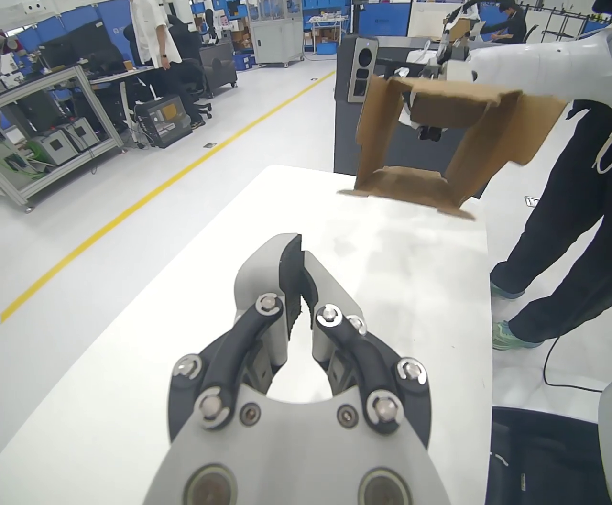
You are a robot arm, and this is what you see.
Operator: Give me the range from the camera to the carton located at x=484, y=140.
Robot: Approx. 15.9 centimetres.
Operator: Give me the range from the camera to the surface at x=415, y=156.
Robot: Approx. 104.9 centimetres.
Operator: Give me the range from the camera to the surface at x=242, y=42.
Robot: Approx. 493.8 centimetres.
